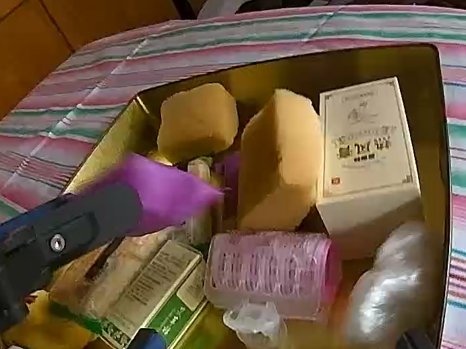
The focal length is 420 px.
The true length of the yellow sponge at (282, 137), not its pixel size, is 72 millimeters.
